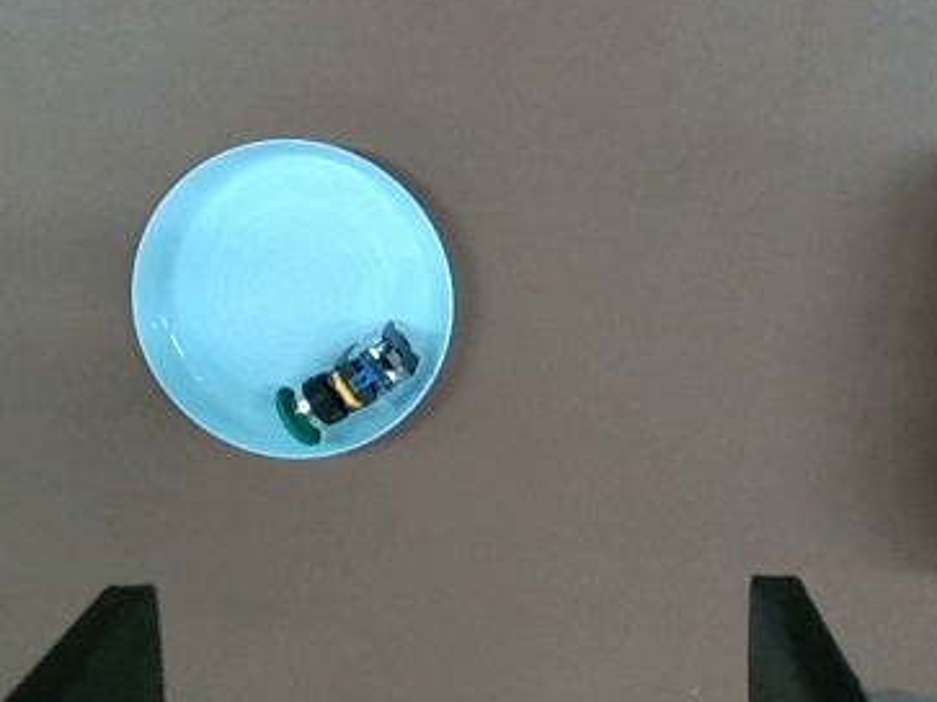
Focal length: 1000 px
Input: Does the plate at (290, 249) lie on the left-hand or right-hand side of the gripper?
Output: Left.
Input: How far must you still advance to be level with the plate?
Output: Around 41.6cm.
